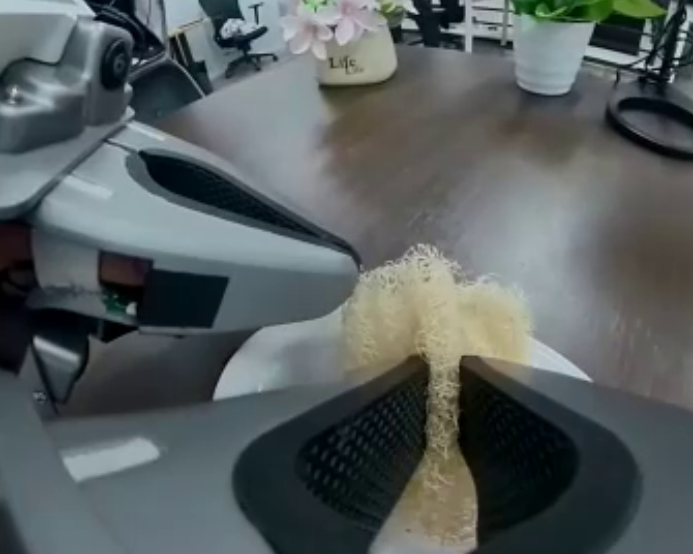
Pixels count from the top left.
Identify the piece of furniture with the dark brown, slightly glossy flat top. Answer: It is a table.
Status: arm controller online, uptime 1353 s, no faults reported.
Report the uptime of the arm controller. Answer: The arm controller's uptime is 1353 s.
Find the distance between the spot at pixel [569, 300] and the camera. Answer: approx. 14.1 centimetres
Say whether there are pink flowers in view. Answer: Yes, there are.
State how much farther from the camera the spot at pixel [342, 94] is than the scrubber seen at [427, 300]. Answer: approx. 26.7 centimetres
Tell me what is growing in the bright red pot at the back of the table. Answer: The pot is white, with a green leafy plant.
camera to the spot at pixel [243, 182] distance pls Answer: approx. 12.8 centimetres
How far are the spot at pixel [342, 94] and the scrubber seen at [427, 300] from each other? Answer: approx. 36.7 centimetres
